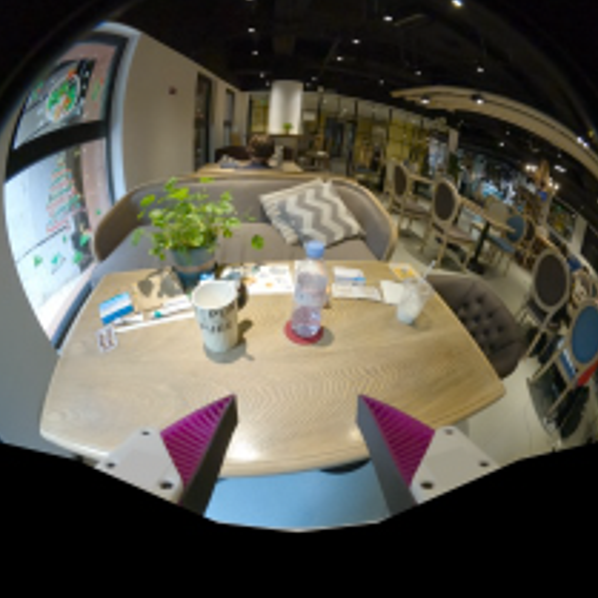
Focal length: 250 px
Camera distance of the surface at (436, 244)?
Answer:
about 3.159 meters
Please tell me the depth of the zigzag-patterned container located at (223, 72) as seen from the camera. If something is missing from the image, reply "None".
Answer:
None
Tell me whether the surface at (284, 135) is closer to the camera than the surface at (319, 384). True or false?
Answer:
false
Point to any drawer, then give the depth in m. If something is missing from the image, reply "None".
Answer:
None
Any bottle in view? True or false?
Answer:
true
